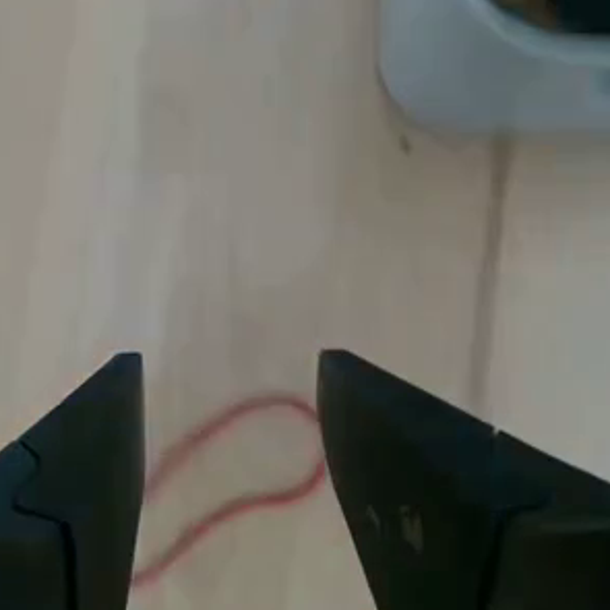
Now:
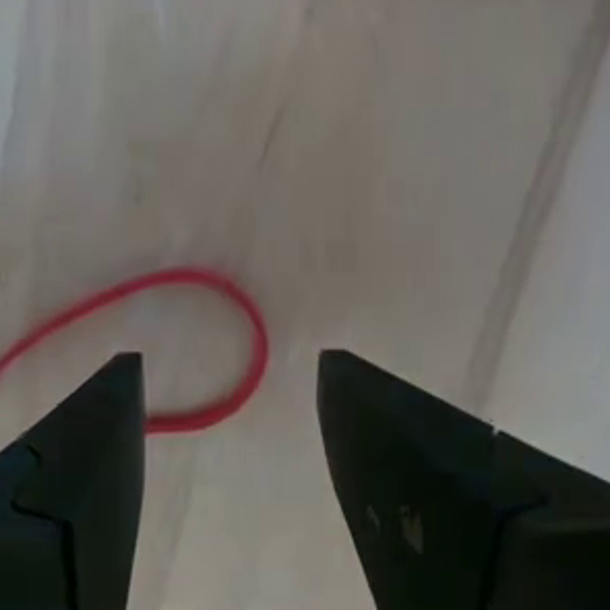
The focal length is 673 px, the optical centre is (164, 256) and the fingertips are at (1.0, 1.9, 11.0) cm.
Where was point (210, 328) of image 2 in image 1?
[294, 437]
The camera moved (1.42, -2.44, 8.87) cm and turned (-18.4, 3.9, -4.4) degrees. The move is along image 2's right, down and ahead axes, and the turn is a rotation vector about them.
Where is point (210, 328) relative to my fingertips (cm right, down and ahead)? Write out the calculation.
Match in image 1: (294, 437)
Lens distortion: small
With the camera's turn undone = (294, 437) rotated by (18.4, -3.9, 4.4) degrees = (238, 223)
Shift in y = 223 - 328 = -105 px
Pixels from centre = 223 - 256 = -33 px
Depth = (focal length × move down - pixels from centre × move ahead) / shift = (673 × (-2.44) - (-33) × 8.87) / (-105) = (-1642.12 - (-292.71)) / (-105) = -1349.41 / (-105) = 12.9 cm
Right of the camera = (x - centre x) × depth / focal length = (210 - 164) × 12.9 / 673 = 0.9 cm
Down from the camera = (y - centre y) × depth / focal length = (328 - 256) × 12.9 / 673 = 1.4 cm
Offset = (right, down, depth) - fingertips = (0.9, 1.4, 12.9) - (1.0, 1.9, 11.0) = (-0.1, -0.5, 1.9) cm
Between the fingers? no
